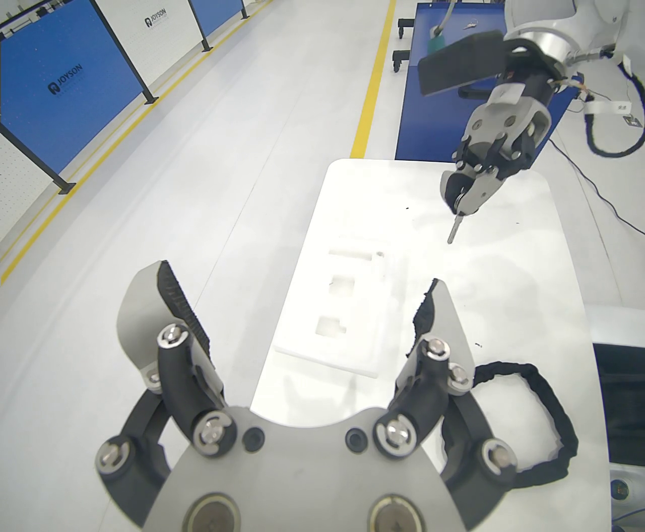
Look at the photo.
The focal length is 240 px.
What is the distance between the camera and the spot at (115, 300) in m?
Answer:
approx. 1.37m
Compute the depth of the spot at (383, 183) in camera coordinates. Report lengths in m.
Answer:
approx. 0.68m
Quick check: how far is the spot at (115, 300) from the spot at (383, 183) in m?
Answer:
approx. 1.57m
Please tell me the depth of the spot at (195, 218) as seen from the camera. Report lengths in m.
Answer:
approx. 1.60m
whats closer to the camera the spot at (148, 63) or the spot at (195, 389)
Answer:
the spot at (195, 389)
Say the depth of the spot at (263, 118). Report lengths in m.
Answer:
approx. 2.09m
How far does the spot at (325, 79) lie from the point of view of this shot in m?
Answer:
approx. 2.28m
